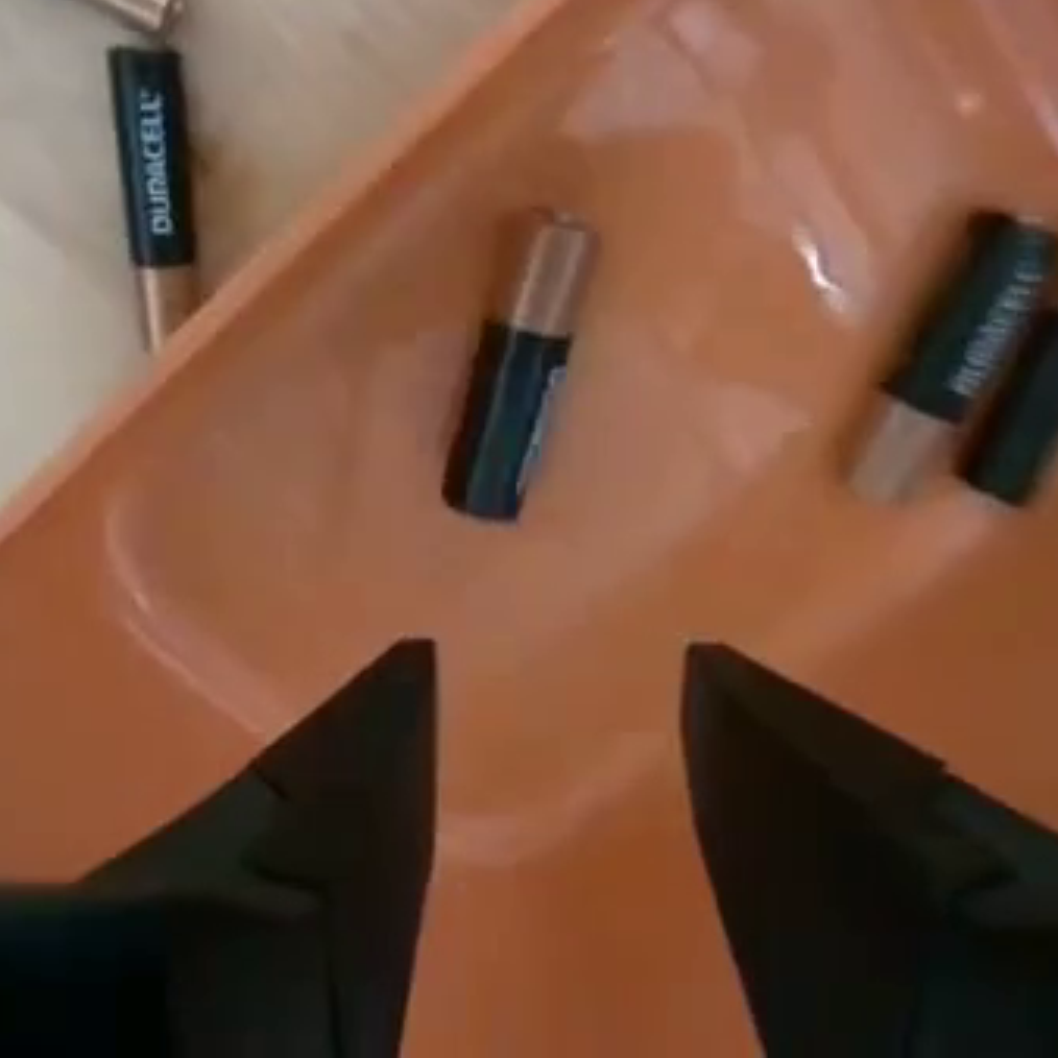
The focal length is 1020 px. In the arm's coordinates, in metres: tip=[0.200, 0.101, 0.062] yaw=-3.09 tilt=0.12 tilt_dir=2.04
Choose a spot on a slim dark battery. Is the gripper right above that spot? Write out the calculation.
Slim dark battery: pixel (148, 98)
Spot straight below the gripper: (524, 458)
Gap right in the image ≈ -0.052 m
Gap up in the image ≈ 0.052 m
Image right, in the arm's axes = (cos(yaw), sin(yaw)) = (cos(-3.09), sin(-3.09)) = (-0.999, -0.052)
Image up, in the arm's axes = (-sin(yaw), cos(yaw)) = (0.052, -0.999)
Move = gap right × image right + gap up × image up = -0.052 × (-0.999, -0.052) + 0.052 × (0.052, -0.999) = (0.055, -0.049) m
New position = tip + move = (0.200, 0.101) + (0.055, -0.049) = (0.255, 0.052) m
Length of the move = √(0.055² + (-0.049)²) = 0.074 m
Lined up (within 0.02 m)? 0.074 ≥ 0.02, so no
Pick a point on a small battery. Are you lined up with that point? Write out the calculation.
Small battery: pixel (524, 333)
Spot straight below the gripper: (524, 458)
Gap right in the image ≈ 0.000 m
Gap up in the image ≈ 0.019 m
Image right, in the arm's axes = (cos(yaw), sin(yaw)) = (cos(-3.09), sin(-3.09)) = (-0.999, -0.052)
Image up, in the arm's axes = (-sin(yaw), cos(yaw)) = (0.052, -0.999)
Move = gap right × image right + gap up × image up = 0.000 × (-0.999, -0.052) + 0.019 × (0.052, -0.999) = (0.001, -0.019) m
New position = tip + move = (0.200, 0.101) + (0.001, -0.019) = (0.201, 0.082) m
Length of the move = √(0.001² + (-0.019)²) = 0.019 m
Lined up (within 0.02 m)? 0.019 < 0.02, so yes
